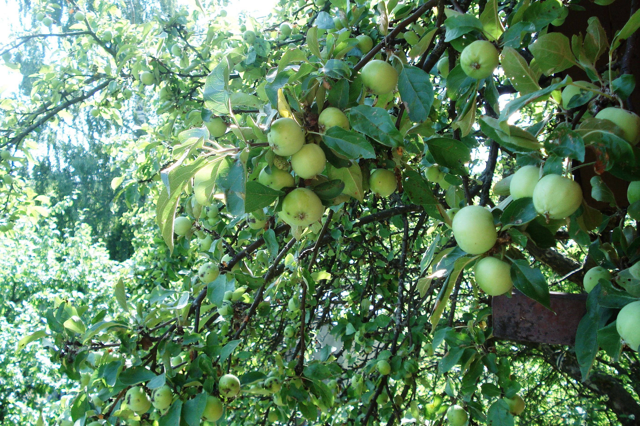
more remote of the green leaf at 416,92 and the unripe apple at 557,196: The green leaf.
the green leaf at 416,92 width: 3.8cm.
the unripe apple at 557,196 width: 4.3cm.
